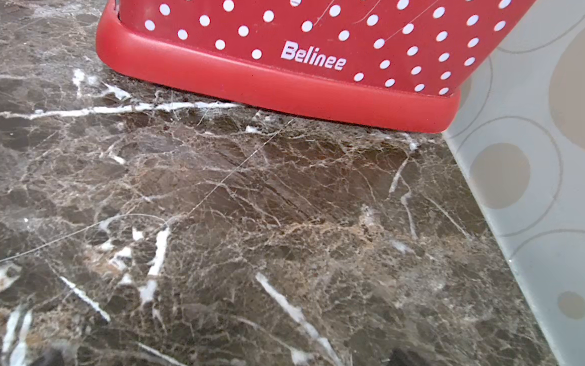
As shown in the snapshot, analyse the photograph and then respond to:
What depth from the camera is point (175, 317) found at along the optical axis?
0.155 metres

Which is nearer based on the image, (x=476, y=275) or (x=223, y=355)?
(x=223, y=355)

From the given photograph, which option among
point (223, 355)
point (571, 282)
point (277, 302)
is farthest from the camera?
point (571, 282)

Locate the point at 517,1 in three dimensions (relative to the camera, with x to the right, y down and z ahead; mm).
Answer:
(128, -99, 227)

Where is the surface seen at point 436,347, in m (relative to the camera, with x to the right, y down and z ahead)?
(0.075, 0.084, 0.205)

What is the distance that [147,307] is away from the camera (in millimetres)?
152

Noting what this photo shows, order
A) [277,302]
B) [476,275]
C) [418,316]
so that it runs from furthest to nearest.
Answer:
[476,275], [418,316], [277,302]

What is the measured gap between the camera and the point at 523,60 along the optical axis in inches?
13.95

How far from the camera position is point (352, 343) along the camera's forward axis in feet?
0.610

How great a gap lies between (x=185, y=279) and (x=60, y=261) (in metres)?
0.062

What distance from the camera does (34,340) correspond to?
12.6 centimetres

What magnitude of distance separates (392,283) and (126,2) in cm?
22.3

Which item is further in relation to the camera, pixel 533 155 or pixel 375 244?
pixel 533 155

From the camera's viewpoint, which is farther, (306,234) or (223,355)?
(306,234)

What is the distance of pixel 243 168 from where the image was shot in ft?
0.729

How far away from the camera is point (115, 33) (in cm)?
19.7

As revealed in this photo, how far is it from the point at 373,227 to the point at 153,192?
0.471ft

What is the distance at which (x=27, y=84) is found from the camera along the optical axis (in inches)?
7.50

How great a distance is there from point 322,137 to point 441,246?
10.6cm

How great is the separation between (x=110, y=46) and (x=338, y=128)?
178 mm

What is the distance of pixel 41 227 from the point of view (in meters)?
0.150

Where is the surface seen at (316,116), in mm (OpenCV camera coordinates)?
(16, -46, 261)

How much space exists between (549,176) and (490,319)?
6.04 inches
